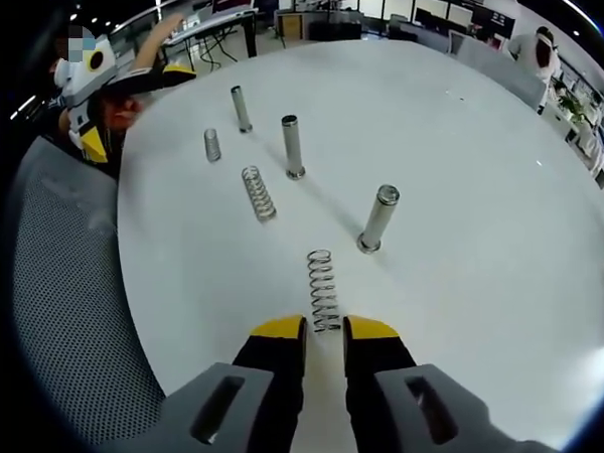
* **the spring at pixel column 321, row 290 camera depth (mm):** 133
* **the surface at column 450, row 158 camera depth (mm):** 190
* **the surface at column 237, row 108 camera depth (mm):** 204
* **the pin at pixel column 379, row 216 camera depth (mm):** 114
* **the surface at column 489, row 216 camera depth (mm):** 147
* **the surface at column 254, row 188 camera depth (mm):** 179
